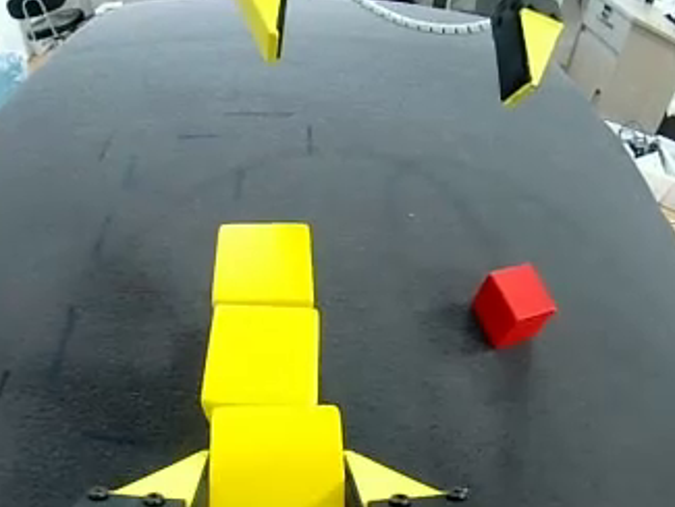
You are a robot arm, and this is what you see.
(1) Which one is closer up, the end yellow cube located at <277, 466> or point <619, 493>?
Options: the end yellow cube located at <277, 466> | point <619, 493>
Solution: the end yellow cube located at <277, 466>
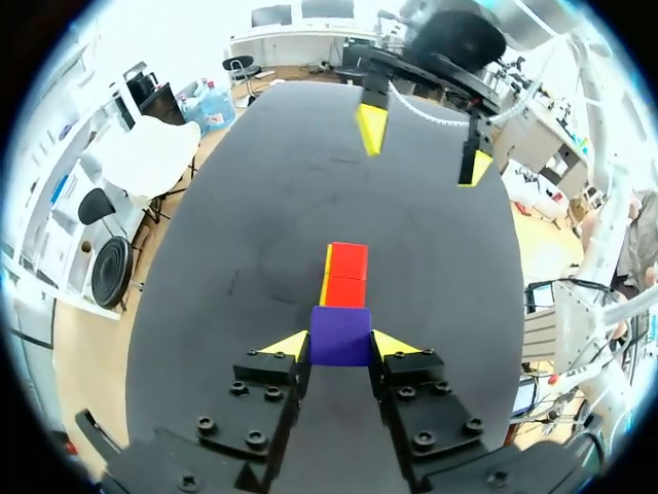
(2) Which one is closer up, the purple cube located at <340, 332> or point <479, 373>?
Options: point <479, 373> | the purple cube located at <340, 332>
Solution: the purple cube located at <340, 332>
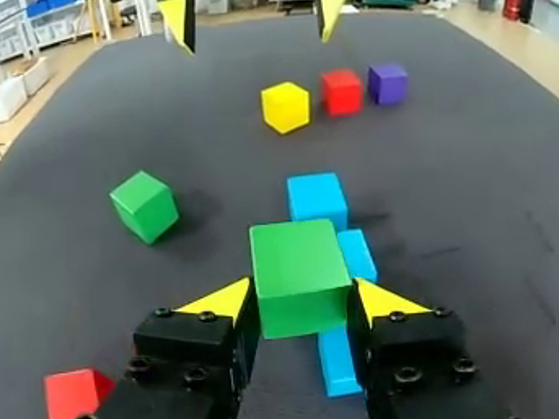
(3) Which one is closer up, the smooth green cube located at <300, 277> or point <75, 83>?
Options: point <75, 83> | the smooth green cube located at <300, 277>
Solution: the smooth green cube located at <300, 277>
